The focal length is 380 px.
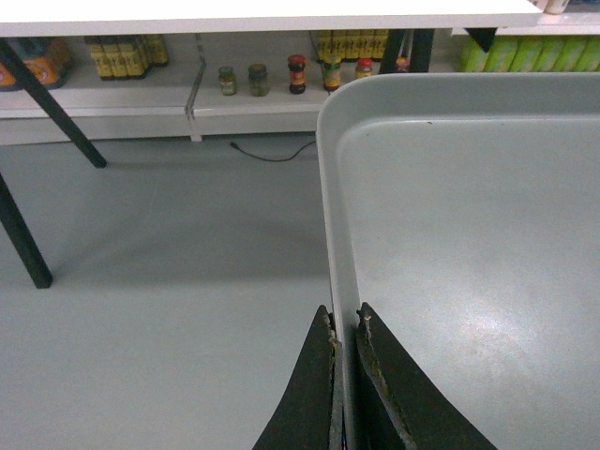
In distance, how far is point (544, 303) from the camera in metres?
0.109

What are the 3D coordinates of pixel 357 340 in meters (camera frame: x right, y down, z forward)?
(0.011, 0.025, 0.087)

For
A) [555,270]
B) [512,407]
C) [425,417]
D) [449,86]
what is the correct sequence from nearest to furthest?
1. [425,417]
2. [512,407]
3. [555,270]
4. [449,86]

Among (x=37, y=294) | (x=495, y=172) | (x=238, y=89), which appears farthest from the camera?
(x=238, y=89)

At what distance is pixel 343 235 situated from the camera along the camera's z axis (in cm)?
12.9

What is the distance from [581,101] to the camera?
0.171 m

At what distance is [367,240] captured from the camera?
0.133 meters

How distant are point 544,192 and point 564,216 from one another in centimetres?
1.1

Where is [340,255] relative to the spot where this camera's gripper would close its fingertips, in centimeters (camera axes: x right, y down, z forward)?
(0.1, -1.6, 1.7)

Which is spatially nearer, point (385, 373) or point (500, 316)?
point (385, 373)

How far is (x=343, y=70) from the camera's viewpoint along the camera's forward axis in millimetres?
1576

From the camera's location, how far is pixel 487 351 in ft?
0.329

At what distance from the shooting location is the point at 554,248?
4.94 inches

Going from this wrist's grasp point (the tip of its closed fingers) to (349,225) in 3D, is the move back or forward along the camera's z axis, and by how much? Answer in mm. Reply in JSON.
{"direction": "forward", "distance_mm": 38}

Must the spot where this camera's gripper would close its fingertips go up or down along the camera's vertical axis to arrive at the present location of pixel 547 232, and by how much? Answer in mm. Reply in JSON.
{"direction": "up", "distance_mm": 23}

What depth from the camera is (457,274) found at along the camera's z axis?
11.3 centimetres

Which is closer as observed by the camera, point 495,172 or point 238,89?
point 495,172

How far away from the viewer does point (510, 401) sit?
98 mm

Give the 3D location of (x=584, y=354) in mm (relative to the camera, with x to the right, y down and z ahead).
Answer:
(81, 36, 110)

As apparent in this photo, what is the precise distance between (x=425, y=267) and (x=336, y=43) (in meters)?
1.687

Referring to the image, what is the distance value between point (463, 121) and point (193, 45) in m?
1.721

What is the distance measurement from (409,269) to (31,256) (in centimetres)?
121.3

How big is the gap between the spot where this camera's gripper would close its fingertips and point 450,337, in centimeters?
3.1

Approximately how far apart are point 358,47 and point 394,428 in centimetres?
176.1

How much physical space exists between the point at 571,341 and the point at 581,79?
124 millimetres

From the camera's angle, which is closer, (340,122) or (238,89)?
(340,122)

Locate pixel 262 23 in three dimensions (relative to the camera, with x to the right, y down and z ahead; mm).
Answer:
(-73, -331, 592)
